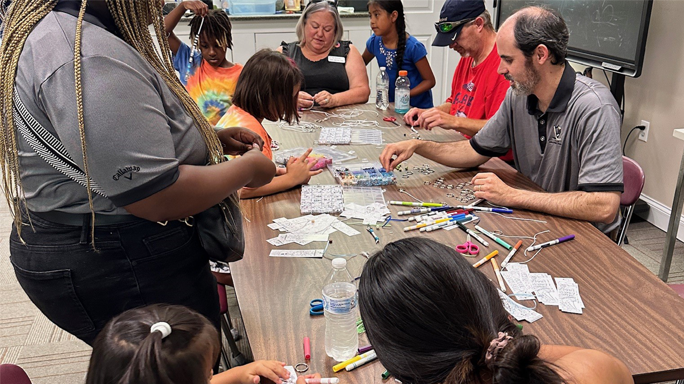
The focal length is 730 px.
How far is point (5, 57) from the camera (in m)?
1.325
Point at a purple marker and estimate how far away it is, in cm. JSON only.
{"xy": [551, 243], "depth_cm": 183.4}
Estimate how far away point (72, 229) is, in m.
1.445
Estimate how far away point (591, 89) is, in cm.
208.9
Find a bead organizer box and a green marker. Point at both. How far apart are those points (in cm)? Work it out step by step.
Bead organizer box: pixel (362, 174), depth ~ 227.3 cm
Green marker: pixel (415, 203), depth ~ 207.1 cm
Gap across the image ~ 16.9 cm
Depth gap = 227.3 - 207.1 = 20.2 cm
Distance = sqrt(gap across the image**2 + depth gap**2) = sqrt(16.9**2 + 20.2**2) = 26.3 cm
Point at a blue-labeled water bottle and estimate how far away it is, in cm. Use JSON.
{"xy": [340, 312], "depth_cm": 146.3}
